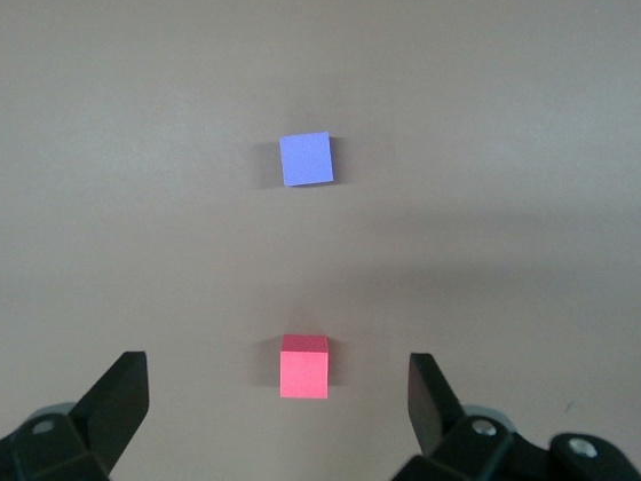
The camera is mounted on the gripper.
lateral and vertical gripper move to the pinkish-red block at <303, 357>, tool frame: Right 0.007 meters, down 0.160 meters
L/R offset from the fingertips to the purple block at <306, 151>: Right 0.010 meters
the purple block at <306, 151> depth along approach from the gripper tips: 0.384 meters
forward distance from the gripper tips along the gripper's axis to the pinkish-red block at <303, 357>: 0.389 meters
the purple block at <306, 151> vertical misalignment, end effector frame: Up 0.101 meters
